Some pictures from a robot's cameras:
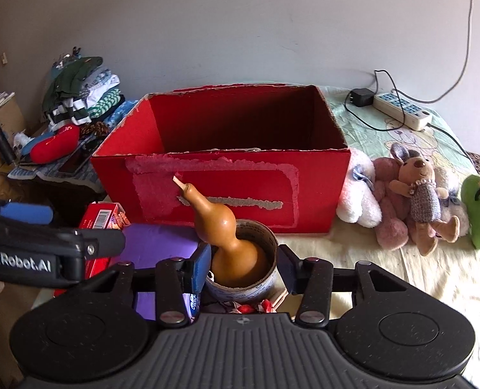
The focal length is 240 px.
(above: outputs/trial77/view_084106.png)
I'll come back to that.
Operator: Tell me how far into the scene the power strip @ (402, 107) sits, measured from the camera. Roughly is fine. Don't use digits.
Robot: forty-six centimetres
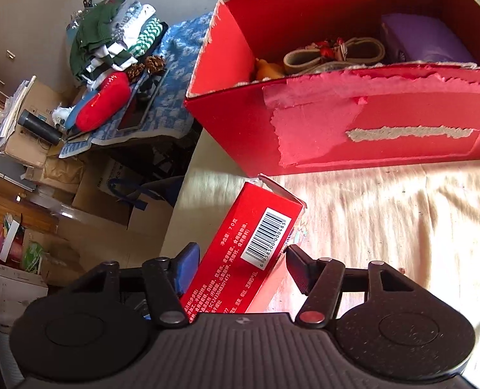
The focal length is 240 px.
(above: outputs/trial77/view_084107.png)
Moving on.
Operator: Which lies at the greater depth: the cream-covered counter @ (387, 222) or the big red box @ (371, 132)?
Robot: the cream-covered counter
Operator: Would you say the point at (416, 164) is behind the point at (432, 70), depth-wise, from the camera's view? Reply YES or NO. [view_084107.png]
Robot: YES
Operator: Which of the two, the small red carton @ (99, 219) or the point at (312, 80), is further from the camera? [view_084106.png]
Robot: the point at (312, 80)
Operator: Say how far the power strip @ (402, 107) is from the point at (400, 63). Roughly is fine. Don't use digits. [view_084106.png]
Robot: sixteen centimetres
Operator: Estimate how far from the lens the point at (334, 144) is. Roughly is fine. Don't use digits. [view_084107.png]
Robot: eighteen centimetres
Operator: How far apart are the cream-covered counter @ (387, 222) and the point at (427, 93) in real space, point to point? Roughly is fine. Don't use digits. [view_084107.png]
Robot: twelve centimetres
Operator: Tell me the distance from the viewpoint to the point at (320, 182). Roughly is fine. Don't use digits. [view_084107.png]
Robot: twenty-two centimetres
